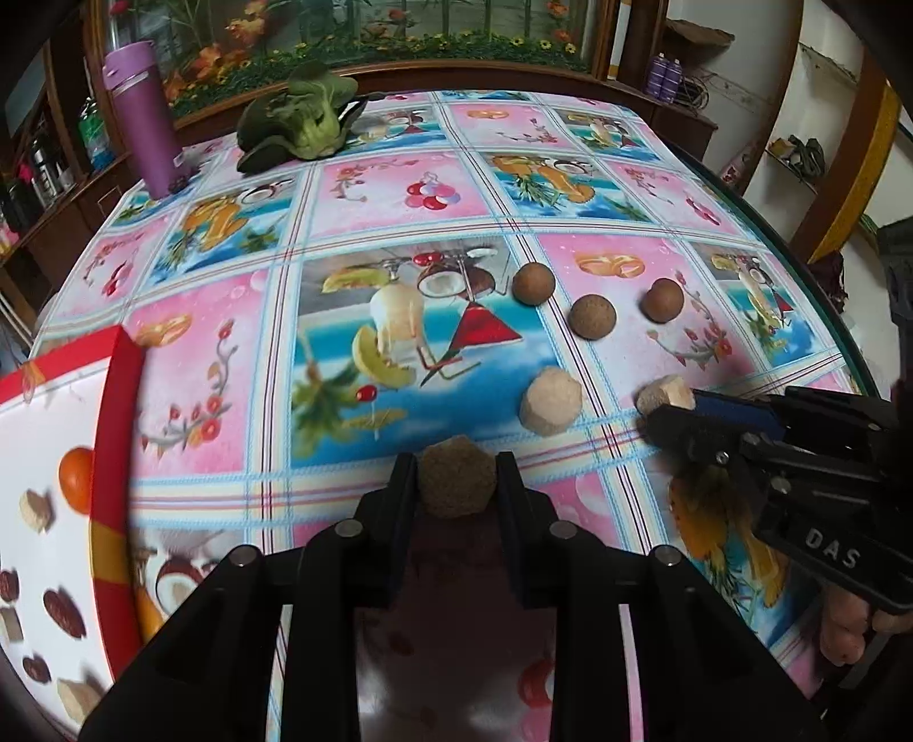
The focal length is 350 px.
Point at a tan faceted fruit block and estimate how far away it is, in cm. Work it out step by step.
Pixel: (456, 478)
Opposite edges: (418, 479), (495, 475)
Apparent size = sqrt((495 - 418)^2 + (479 - 475)^2) = 77 px
Real size ≈ 2.5 cm
Depth = focal length * real size / apparent size = 350 * 2.5 / 77 = 11.4 cm
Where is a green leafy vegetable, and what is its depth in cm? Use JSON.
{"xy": [302, 123], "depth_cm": 22.8}
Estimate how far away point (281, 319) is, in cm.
16.3
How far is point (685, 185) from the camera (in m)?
0.297
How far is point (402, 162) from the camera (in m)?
0.259
